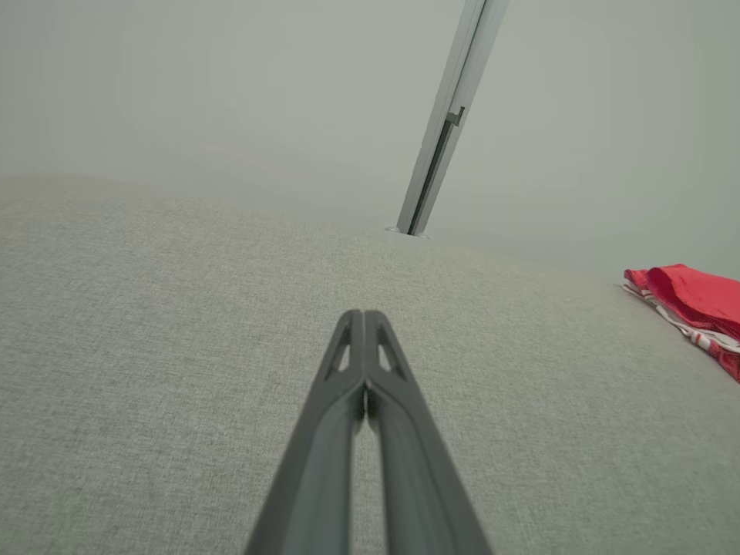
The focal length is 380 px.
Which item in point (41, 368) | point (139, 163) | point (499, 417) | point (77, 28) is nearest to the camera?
point (41, 368)

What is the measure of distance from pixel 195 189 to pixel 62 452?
0.706 metres

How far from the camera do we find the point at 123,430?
0.593 ft

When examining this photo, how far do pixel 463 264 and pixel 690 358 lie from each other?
250 mm

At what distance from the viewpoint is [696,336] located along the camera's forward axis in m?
0.403

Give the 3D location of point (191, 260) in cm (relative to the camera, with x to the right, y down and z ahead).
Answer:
(-14.6, -1.4, 31.1)

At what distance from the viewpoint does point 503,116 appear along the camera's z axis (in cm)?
73.7

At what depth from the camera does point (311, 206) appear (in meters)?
0.810

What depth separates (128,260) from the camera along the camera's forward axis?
29.2 cm

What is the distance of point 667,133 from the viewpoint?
0.751m

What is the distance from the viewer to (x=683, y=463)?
245 mm

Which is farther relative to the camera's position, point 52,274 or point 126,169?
point 126,169

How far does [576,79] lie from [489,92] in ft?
0.540

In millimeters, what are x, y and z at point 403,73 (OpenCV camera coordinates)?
(61, -369, 693)

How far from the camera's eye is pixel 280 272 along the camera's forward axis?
1.068 ft

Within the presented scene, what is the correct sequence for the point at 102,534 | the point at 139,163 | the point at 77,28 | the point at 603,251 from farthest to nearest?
the point at 603,251, the point at 139,163, the point at 77,28, the point at 102,534

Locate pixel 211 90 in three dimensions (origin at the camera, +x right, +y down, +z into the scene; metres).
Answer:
(-0.288, -0.341, 0.697)

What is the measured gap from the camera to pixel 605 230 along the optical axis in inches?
33.89

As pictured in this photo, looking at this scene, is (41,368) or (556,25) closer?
(41,368)

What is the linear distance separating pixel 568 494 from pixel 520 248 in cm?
73.7

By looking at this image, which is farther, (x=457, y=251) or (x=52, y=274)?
(x=457, y=251)

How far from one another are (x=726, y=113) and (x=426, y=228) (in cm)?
63.9

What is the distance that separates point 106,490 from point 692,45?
3.338 feet
